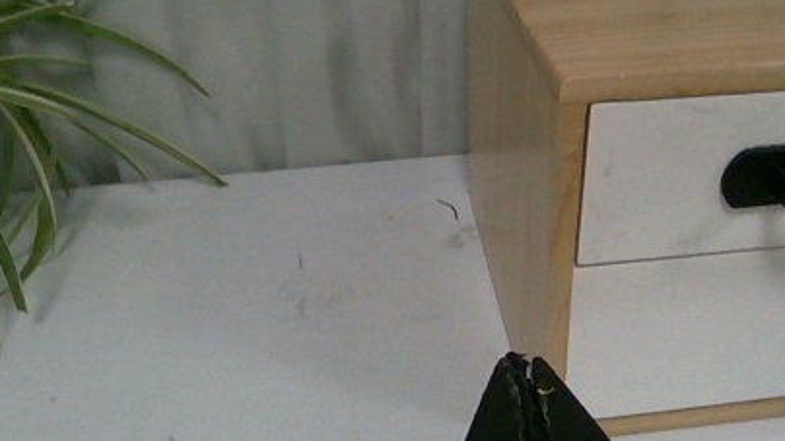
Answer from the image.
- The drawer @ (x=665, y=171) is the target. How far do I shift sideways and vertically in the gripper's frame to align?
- right by 8.9 cm / down by 8.5 cm
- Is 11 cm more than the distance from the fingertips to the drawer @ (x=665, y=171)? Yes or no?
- no
